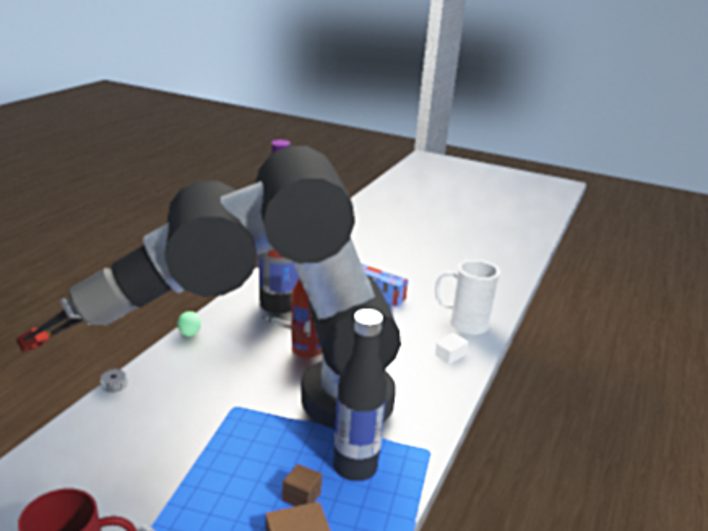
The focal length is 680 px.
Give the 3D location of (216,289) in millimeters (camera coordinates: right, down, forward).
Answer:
(-169, 31, 835)

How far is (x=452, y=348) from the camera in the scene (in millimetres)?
1108

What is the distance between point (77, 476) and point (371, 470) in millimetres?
371

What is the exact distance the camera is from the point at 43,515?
2.293ft

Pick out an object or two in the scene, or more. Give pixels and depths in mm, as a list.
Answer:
- bottle [361, 403]: 801 mm

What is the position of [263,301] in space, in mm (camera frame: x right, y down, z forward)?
(-162, 65, 1219)

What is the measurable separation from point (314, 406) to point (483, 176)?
3.900ft

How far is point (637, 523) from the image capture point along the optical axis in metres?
2.01

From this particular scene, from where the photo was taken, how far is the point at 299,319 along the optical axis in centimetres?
107.1

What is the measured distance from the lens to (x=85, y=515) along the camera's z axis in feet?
2.35

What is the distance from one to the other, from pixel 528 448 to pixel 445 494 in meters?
0.39

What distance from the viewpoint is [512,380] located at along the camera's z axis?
262.9 centimetres

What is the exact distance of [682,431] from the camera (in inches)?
95.30

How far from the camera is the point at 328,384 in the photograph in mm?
956

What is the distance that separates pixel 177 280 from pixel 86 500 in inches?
10.55
